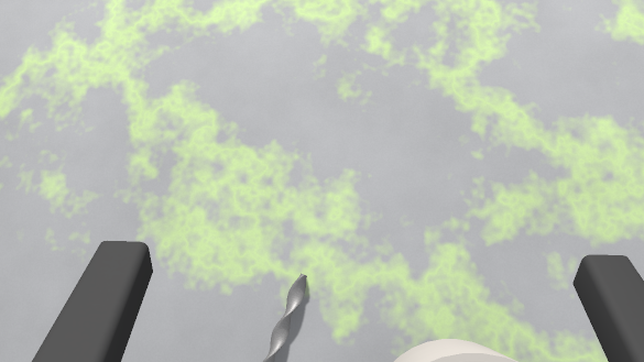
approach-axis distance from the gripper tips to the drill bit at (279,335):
3.7 inches.
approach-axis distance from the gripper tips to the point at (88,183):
6.4 inches.
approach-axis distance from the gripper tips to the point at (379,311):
4.0 inches.
